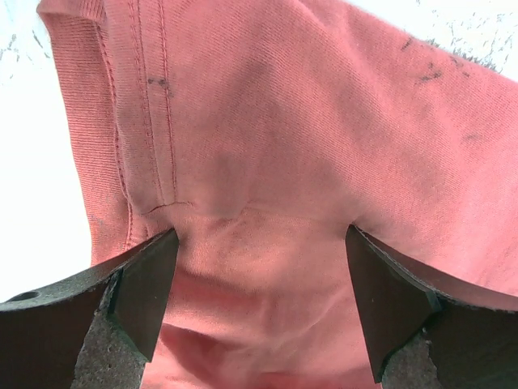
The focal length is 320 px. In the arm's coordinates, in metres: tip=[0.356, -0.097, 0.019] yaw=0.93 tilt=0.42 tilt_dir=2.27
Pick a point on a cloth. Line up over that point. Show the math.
Cloth: pixel (257, 127)
Where the gripper would land: (260, 235)
Offset right in the image ≈ -0.002 m
Offset up in the image ≈ 0.052 m
Image right, in the arm's axes = (cos(yaw), sin(yaw)) = (cos(0.93), sin(0.93)) = (0.598, 0.802)
Image up, in the arm's axes = (-sin(yaw), cos(yaw)) = (-0.802, 0.598)
Move = offset right × image right + offset up × image up = -0.002 × (0.598, 0.802) + 0.052 × (-0.802, 0.598) = (-0.043, 0.029) m
Goal = tip + move = (0.356, -0.097) + (-0.043, 0.029) = (0.313, -0.068) m
Distance to move = √((-0.043)² + 0.029²) = 0.052 m
Lined up before moving (within 0.02 m)? 0.052 ≥ 0.02, so no
